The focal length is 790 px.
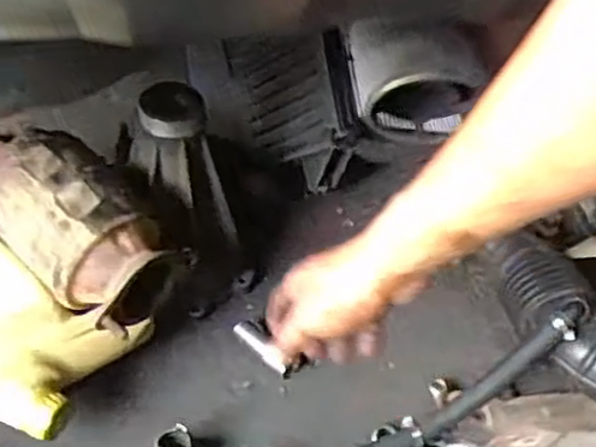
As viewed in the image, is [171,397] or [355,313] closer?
[355,313]

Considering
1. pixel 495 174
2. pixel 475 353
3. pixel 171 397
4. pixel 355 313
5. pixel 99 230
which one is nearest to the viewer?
pixel 495 174

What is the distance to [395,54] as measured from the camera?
0.530 metres

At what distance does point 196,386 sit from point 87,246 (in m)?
0.219

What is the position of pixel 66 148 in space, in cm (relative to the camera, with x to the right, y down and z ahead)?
(-22.1, -7.2, 76.3)

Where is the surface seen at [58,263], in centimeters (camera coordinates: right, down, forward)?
(-21.7, 3.6, 72.3)

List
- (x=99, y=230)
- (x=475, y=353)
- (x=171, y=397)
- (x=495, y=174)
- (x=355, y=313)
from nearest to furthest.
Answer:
(x=495, y=174) → (x=355, y=313) → (x=99, y=230) → (x=171, y=397) → (x=475, y=353)

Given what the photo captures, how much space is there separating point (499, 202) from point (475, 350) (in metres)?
0.549

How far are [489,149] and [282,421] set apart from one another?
529mm

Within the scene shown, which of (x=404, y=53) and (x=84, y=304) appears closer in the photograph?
(x=404, y=53)

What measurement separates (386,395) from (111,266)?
0.347m

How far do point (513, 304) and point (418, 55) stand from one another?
1.439 feet

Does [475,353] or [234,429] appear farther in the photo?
[475,353]

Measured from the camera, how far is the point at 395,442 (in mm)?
760

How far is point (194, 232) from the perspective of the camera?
939 mm

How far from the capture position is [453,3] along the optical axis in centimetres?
42.1

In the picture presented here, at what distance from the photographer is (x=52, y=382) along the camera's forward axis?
29.05 inches

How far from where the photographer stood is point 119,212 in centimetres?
72.8

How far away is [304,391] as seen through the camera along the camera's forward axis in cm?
87.2

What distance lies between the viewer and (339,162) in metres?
0.986

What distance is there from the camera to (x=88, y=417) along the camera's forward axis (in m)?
0.785

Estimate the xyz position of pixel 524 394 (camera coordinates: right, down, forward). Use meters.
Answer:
(0.248, 0.187, 0.854)

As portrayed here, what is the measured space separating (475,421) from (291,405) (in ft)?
0.648
